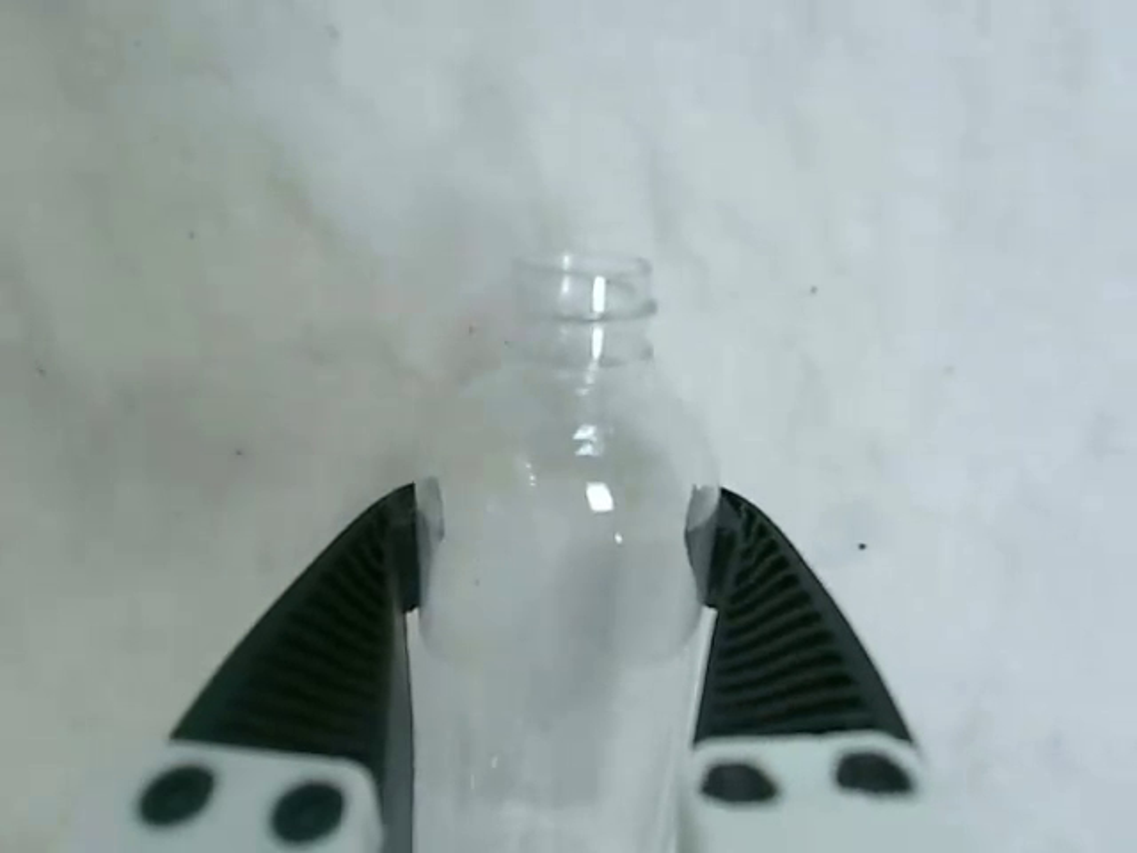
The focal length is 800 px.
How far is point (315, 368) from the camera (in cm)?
13.1
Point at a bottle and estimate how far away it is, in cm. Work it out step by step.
Position in the image: (565, 496)
Edges: (420, 553), (707, 553)
Span in the image = 707 - 420 = 287 px
Physical span ≈ 4.5 cm
Distance from the camera = focal length · physical span / span in the image = 800 · 4.5 / 287 = 12.5 cm
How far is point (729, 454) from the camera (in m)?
0.132
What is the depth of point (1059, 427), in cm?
13.0
